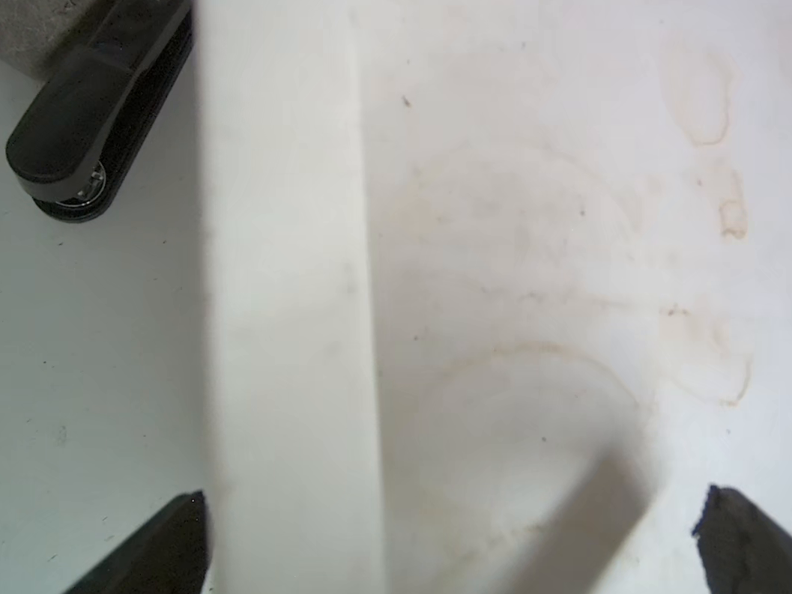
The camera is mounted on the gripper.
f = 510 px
Q: Need the vertical delta between the gripper's pointing axis and the stapler at 97,100 in end-effector coordinates. (Unit: meters) Answer in JSON. Use signs: + is up.
A: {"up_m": 0.034}
Q: Where does the stapler at 97,100 sit, left or right, with respect to the gripper? Answer in JSON.
A: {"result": "left"}
Q: gripper pushed 0.1 metres where it points... still short of the stapler at 97,100? Answer in JSON.
A: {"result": true}
